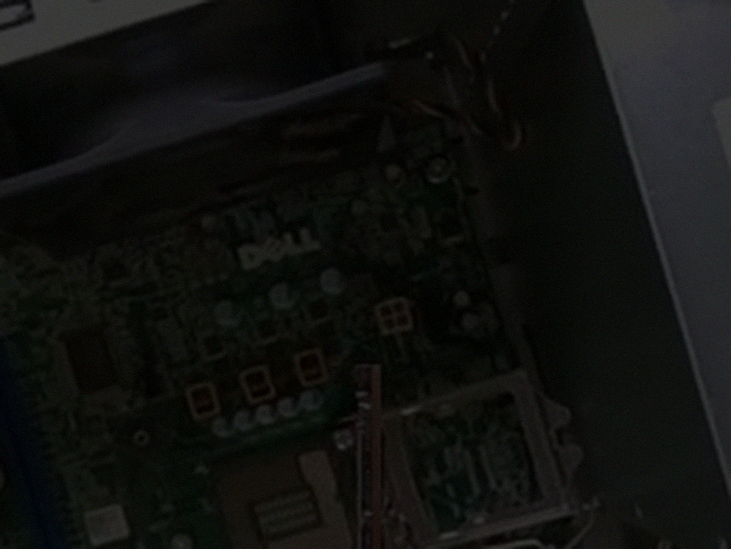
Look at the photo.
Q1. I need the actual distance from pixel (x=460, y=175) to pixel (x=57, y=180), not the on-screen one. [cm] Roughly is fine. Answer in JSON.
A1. {"estimate_cm": 18}

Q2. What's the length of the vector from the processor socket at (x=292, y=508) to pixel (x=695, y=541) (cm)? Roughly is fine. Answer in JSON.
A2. {"estimate_cm": 14}

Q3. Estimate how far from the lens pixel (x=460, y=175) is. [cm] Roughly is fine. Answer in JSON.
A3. {"estimate_cm": 38}

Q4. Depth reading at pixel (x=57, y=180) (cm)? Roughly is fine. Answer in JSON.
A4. {"estimate_cm": 22}

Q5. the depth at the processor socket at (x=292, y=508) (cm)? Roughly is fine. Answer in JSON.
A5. {"estimate_cm": 36}

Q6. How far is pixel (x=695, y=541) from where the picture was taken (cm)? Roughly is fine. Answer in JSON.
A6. {"estimate_cm": 26}

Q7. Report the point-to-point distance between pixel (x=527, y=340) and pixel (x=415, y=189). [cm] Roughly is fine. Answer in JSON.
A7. {"estimate_cm": 6}

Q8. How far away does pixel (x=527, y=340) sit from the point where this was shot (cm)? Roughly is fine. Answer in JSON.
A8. {"estimate_cm": 37}

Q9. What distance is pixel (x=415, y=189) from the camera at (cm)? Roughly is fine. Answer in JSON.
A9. {"estimate_cm": 37}

